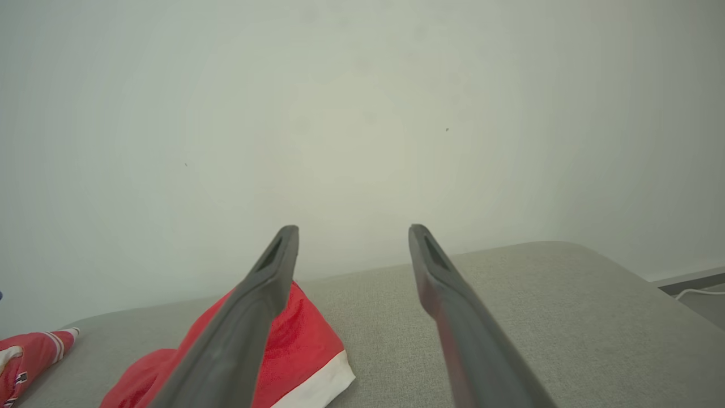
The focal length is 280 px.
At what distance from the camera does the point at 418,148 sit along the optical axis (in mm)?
566

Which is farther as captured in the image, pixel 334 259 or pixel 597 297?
pixel 334 259

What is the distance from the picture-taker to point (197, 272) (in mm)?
668

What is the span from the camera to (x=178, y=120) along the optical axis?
1.824 feet

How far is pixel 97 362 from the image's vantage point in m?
0.380

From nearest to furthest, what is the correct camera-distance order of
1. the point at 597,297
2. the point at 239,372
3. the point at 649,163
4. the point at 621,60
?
the point at 239,372 → the point at 597,297 → the point at 621,60 → the point at 649,163

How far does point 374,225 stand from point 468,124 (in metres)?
0.284

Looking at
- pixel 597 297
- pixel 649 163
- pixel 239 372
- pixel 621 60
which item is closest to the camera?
pixel 239 372

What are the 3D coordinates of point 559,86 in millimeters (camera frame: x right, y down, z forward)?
(379, -221, 522)

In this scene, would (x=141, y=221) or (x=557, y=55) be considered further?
(x=141, y=221)

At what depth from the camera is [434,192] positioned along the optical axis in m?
0.595

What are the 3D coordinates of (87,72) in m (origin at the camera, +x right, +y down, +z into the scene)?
(-0.542, -0.257, 0.525)

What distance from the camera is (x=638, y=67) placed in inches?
19.97

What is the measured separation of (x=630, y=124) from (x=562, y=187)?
0.581ft

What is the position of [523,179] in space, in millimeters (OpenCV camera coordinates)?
(341, -49, 582)

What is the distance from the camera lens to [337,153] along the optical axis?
573 millimetres

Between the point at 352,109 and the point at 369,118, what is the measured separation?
0.123 feet

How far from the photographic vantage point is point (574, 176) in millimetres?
578

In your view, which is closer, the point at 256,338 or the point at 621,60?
the point at 256,338

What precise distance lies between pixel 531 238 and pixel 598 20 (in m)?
0.440

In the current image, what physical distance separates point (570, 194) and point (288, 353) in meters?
0.633

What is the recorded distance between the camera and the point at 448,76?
521 mm

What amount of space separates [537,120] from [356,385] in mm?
561
